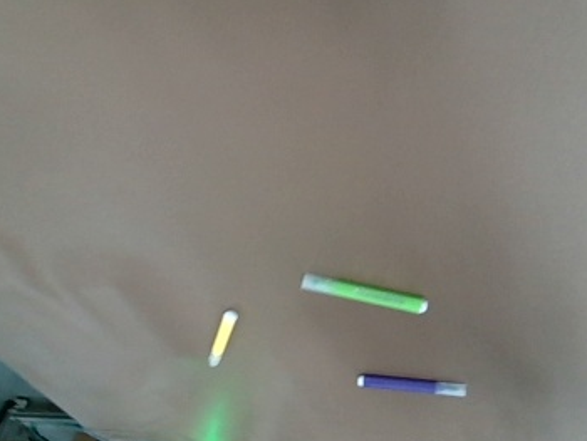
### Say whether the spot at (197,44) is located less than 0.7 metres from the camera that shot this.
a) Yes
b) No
a

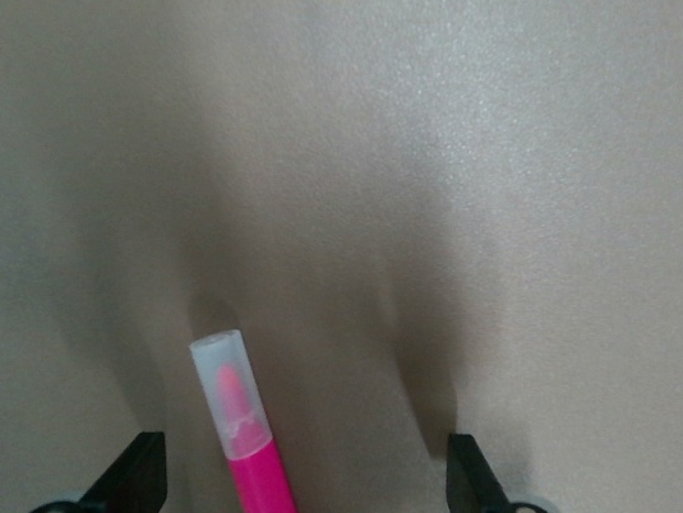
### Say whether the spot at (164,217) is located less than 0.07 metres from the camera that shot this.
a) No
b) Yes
a

